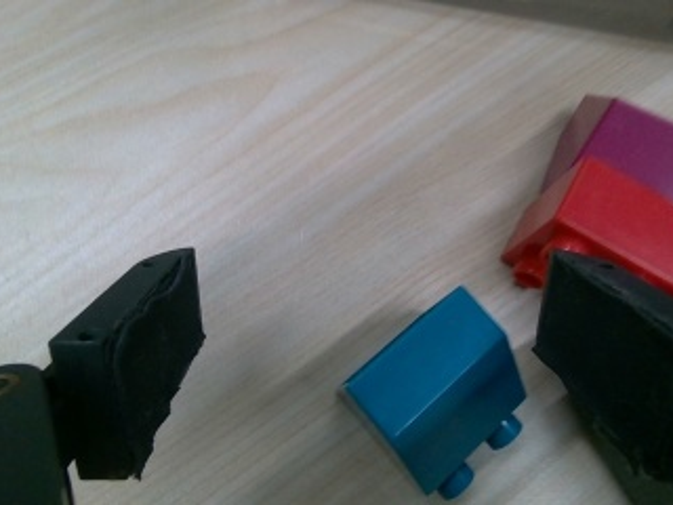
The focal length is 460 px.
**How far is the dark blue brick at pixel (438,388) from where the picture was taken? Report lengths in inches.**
3.7

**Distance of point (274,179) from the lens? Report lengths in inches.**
5.3

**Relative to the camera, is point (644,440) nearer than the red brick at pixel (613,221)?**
yes

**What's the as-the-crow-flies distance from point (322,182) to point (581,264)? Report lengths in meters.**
0.073

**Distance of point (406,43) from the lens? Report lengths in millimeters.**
152

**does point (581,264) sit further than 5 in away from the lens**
no

